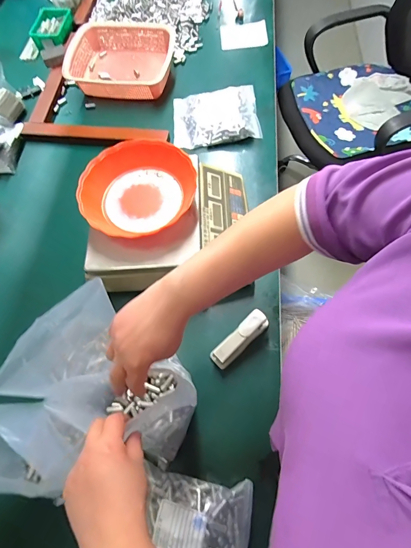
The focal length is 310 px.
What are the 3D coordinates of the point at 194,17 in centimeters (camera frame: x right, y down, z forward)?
(-4.0, -89.2, 107.0)

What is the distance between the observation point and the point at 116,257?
544mm

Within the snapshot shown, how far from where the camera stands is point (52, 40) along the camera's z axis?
99.2 cm

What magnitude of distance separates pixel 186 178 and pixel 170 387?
0.361 metres

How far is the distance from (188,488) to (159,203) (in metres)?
0.471

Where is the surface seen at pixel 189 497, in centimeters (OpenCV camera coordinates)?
(-2.4, 32.3, 44.4)

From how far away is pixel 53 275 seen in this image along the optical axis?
2.250 feet

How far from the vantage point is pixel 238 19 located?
105.4 cm

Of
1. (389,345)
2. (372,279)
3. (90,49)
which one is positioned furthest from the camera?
(90,49)

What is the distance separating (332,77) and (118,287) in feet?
4.032

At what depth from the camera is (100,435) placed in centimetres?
30.7

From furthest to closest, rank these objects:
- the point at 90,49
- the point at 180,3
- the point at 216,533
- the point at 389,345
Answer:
1. the point at 180,3
2. the point at 90,49
3. the point at 216,533
4. the point at 389,345

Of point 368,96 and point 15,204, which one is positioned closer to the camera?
point 15,204

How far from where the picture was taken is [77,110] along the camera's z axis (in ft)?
2.921

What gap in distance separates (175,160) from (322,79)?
0.994 metres

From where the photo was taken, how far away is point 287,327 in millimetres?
1143

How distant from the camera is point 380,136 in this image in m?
0.903

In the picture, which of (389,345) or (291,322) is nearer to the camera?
(389,345)

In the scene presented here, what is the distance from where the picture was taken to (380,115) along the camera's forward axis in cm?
108.2

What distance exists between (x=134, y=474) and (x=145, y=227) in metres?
0.388

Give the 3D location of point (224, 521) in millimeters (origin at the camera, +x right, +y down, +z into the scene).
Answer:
(27, 344, 427)

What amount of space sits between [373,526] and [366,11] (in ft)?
4.574
